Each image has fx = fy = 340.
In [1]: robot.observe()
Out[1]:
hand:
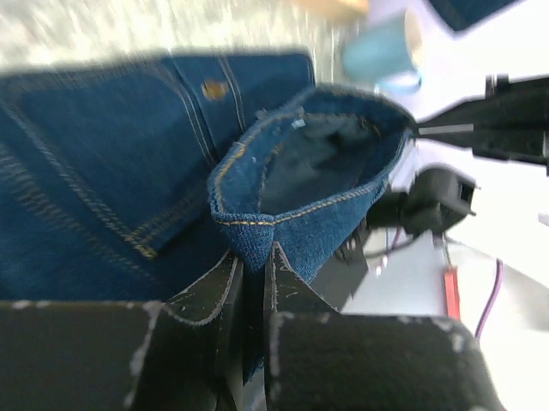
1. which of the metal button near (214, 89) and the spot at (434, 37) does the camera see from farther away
The spot at (434, 37).
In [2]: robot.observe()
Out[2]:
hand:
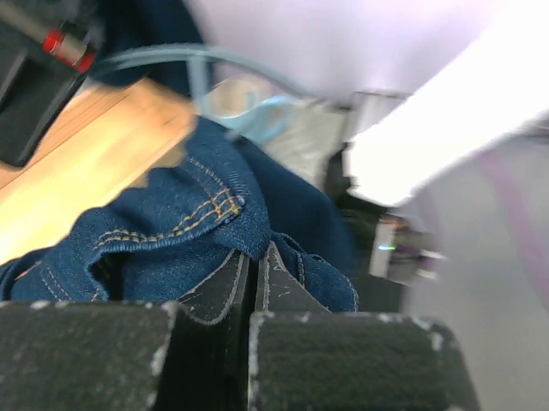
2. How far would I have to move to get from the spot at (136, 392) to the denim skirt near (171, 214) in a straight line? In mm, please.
120 millimetres.
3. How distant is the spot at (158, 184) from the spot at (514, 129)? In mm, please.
239 millimetres.
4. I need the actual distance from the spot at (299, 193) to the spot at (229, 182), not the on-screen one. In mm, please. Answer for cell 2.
72 millimetres.
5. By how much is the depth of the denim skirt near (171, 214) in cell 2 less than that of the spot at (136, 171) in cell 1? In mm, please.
99 millimetres.
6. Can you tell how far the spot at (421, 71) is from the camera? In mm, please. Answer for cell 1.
491 millimetres.
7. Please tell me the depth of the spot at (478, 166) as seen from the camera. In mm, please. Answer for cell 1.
693 millimetres.
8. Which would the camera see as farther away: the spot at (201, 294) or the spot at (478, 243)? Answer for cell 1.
The spot at (478, 243).
